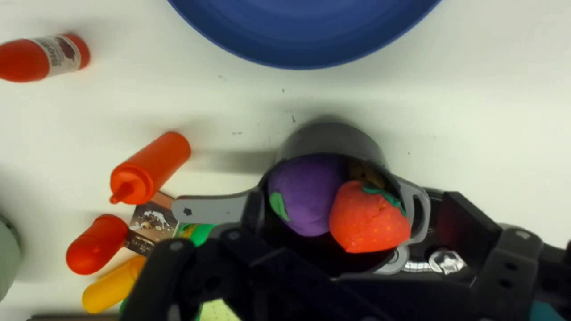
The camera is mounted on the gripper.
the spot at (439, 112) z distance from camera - 29.0 centimetres
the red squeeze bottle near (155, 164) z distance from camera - 26.5 centimetres
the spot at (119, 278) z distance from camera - 38.0 centimetres
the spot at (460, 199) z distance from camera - 14.6 centimetres
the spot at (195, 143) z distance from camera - 33.0 centimetres
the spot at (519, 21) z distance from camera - 25.6 centimetres
